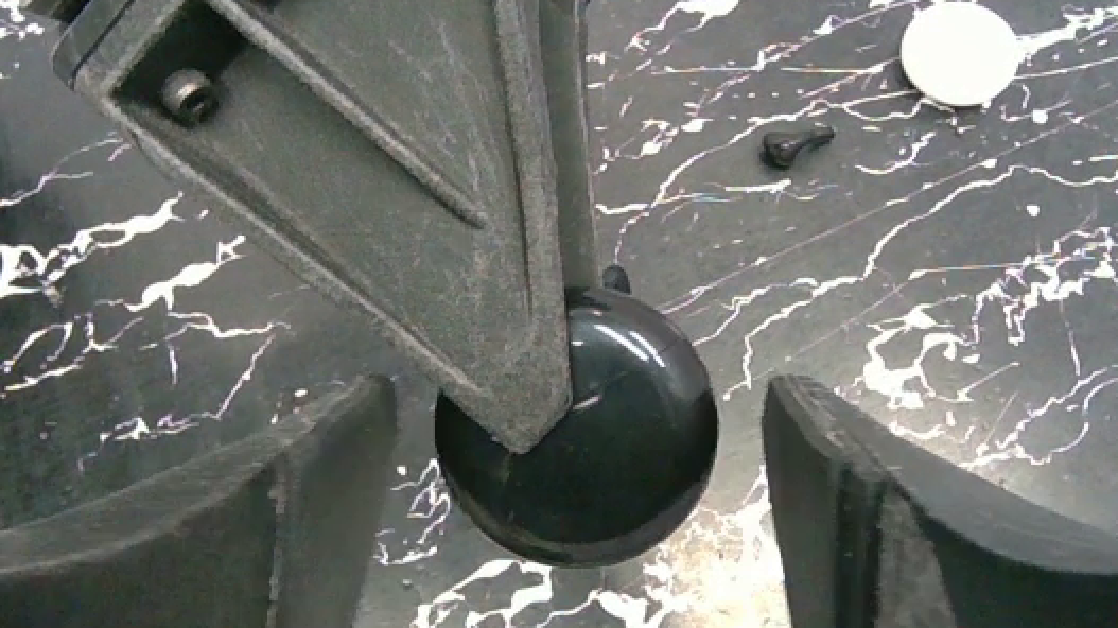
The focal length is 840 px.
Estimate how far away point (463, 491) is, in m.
0.139
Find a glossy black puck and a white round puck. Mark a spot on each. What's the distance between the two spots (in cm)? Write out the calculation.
Glossy black puck: at (582, 452), depth ≈ 13.3 cm
White round puck: at (959, 51), depth ≈ 36.5 cm
Offset across the image ≈ 20.3 cm
Depth offset = 36.5 - 13.3 = 23.2 cm
Distance = sqrt(offset across the image^2 + depth offset^2) = sqrt(20.3^2 + 23.2^2) = 30.8 cm
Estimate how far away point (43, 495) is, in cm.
29.9
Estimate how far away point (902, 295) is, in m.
0.332
